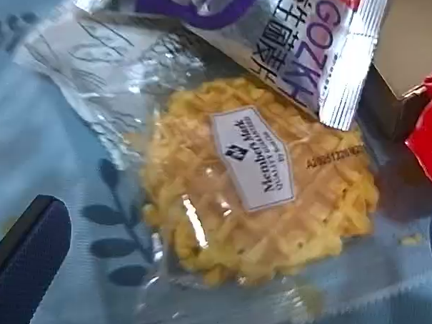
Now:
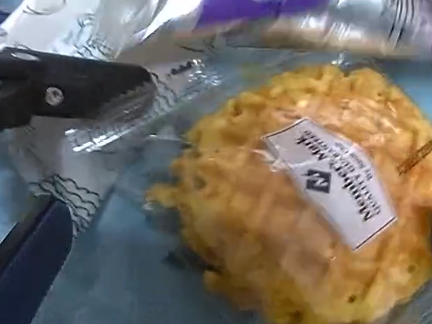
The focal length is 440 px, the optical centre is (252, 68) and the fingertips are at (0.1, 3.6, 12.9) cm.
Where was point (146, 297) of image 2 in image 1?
[105, 311]
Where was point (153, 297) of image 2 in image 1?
[110, 310]
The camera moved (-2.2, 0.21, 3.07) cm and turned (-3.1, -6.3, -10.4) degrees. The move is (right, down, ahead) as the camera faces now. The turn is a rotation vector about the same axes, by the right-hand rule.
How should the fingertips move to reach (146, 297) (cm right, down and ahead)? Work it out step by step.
Match in image 1: (105, 311)
Lens distortion: too large to triangulate
Estimated depth ≈ 12.3 cm
Right of the camera ≈ -3.3 cm
Down from the camera ≈ 7.2 cm
Offset = (right, down, depth) - fingertips = (-3.3, 7.2, 12.3) - (0.1, 3.6, 12.9) = (-3.4, 3.6, -0.6) cm
Between the fingers? no
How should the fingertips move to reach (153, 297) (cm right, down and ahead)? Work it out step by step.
Match in image 1: (110, 310)
Lens distortion: too large to triangulate
Estimated depth ≈ 12.2 cm
Right of the camera ≈ -3.1 cm
Down from the camera ≈ 7.2 cm
Offset = (right, down, depth) - fingertips = (-3.1, 7.2, 12.2) - (0.1, 3.6, 12.9) = (-3.2, 3.6, -0.7) cm
Between the fingers? no
